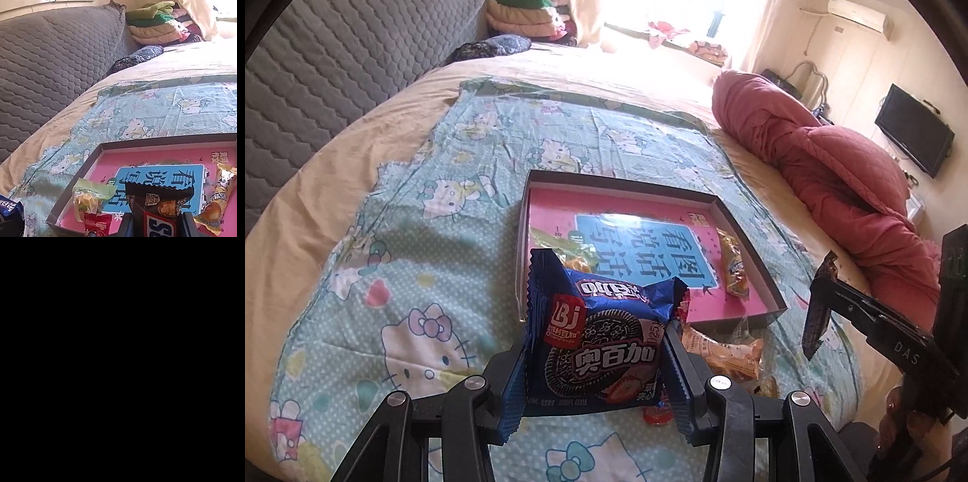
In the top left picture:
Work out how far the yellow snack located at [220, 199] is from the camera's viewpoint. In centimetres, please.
20.5 centimetres
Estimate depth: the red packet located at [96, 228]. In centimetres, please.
20.6 centimetres
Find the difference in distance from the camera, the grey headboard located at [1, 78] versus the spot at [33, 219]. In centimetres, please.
39.6 centimetres
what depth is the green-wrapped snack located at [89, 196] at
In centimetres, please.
30.5 centimetres
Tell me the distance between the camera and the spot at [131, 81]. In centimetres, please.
85.8 centimetres
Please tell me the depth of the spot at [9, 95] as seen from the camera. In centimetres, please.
74.3 centimetres
